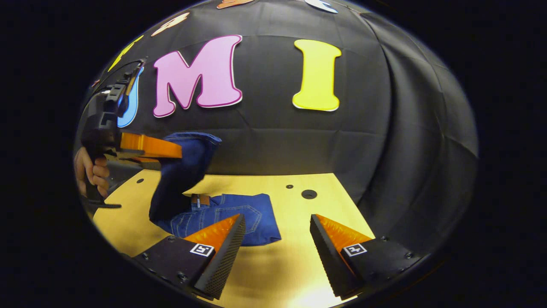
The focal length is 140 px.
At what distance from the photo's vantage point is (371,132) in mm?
448

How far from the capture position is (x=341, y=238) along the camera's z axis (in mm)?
83

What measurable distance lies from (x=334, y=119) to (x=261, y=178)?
397 millimetres

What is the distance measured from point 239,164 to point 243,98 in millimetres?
303

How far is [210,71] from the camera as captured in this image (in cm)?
33.2

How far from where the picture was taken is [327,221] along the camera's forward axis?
0.117m

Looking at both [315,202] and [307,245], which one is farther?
[315,202]

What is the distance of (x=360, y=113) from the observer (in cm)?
41.4

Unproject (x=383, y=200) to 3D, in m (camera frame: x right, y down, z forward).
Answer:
(0.497, 0.223, 0.442)

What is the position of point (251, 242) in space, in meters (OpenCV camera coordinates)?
(-0.053, 0.228, 0.261)

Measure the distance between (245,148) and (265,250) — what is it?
1.288ft

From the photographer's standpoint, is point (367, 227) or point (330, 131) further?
point (330, 131)

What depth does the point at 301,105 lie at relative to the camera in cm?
40.8

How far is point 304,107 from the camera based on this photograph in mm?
412

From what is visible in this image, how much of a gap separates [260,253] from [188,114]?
0.541m

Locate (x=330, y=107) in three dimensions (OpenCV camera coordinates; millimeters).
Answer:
(191, -194, 409)

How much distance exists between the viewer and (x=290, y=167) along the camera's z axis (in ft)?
1.844

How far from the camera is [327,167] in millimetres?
549

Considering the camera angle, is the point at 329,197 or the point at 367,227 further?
the point at 329,197

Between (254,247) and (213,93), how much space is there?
1.719 feet

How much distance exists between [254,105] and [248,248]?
1.512ft
